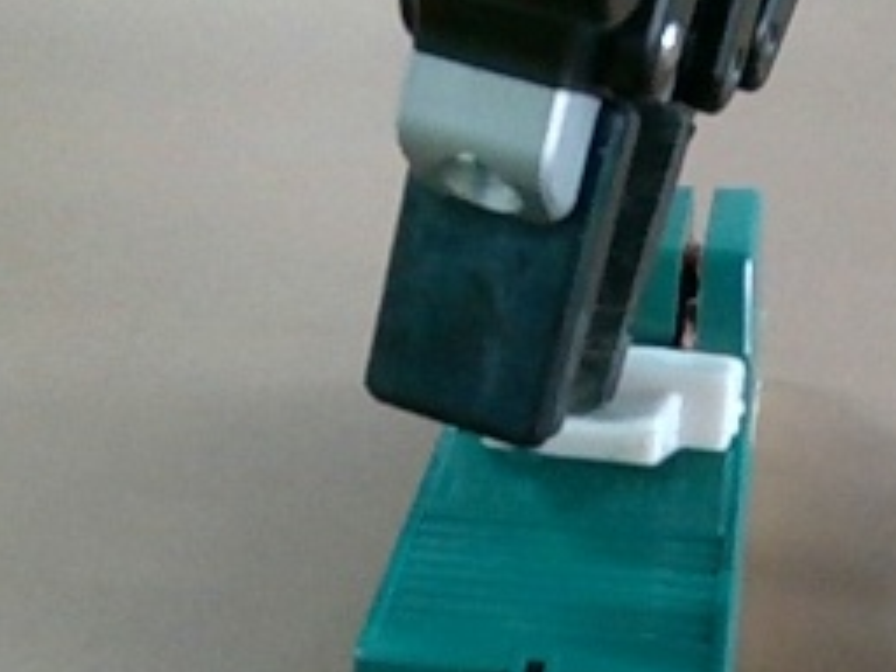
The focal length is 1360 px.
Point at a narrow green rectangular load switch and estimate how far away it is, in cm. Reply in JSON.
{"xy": [547, 652], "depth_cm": 15.6}
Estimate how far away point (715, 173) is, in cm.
35.9
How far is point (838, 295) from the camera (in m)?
0.298
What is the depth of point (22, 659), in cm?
19.5
